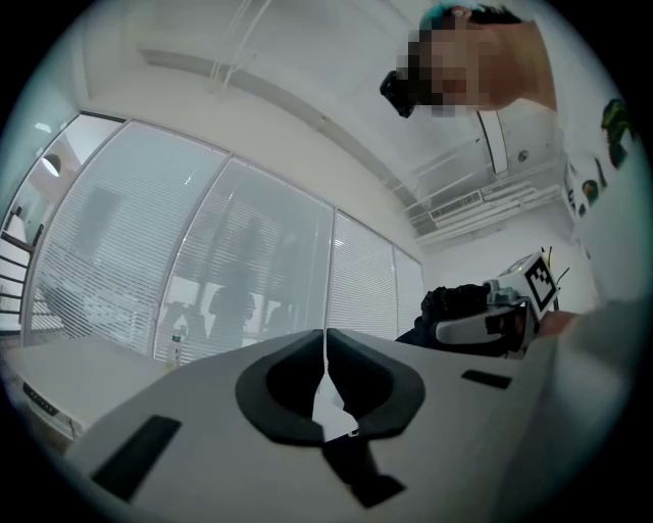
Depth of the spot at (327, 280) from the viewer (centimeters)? 121.2
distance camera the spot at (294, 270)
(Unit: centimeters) 106.8
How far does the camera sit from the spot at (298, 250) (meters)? 1.125
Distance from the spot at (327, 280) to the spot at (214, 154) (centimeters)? 131.5
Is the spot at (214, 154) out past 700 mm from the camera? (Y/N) Y
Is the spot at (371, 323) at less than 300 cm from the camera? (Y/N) Y
